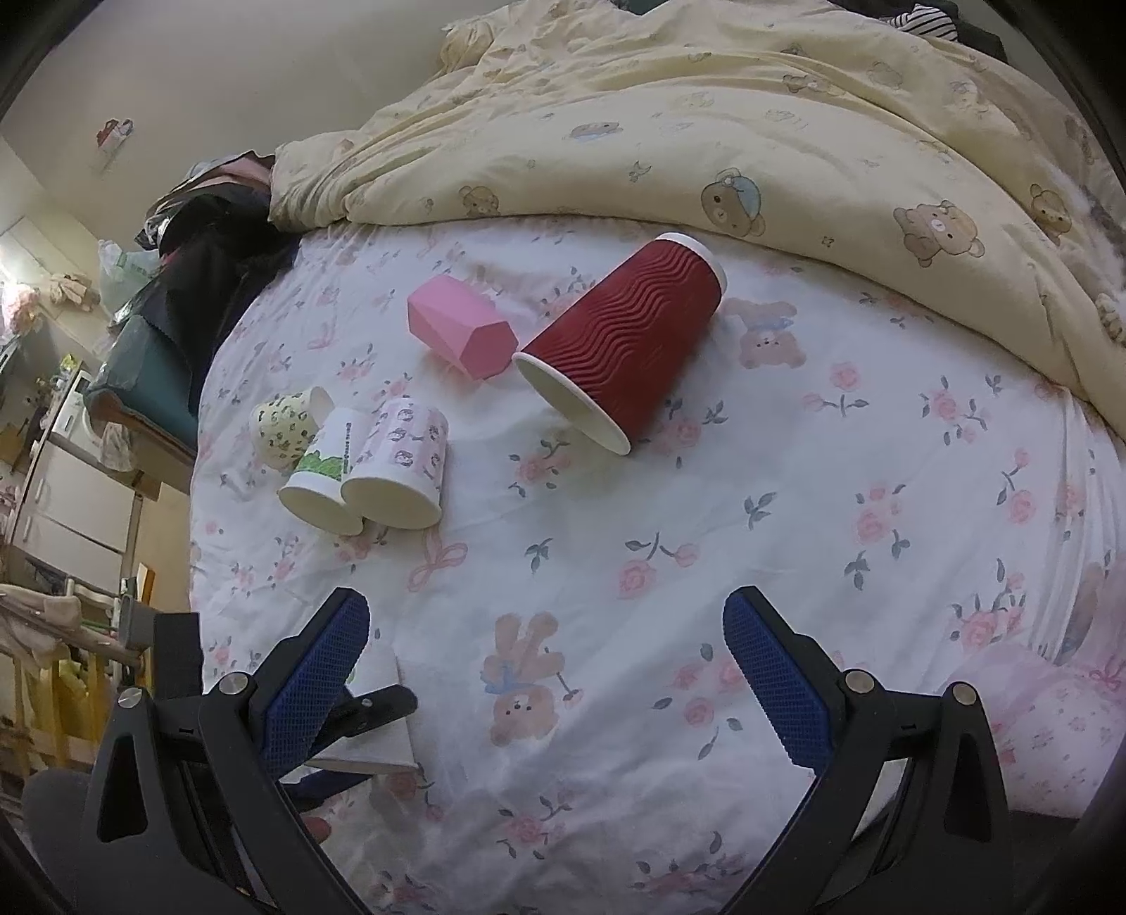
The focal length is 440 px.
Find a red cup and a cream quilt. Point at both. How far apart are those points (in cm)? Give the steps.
Red cup: pixel (607, 363), depth ≈ 21.2 cm
Cream quilt: pixel (760, 163), depth ≈ 22.8 cm
Gap across the image ≈ 20.9 cm
Depth gap = 22.8 - 21.2 = 1.6 cm
Distance = √(gap across the image² + depth gap²) = √(20.9² + 1.6²) = 21.0 cm
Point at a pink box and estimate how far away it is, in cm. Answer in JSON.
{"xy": [451, 319], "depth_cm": 31.3}
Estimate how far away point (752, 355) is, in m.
0.25
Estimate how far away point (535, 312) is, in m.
0.35
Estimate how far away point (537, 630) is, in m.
0.23
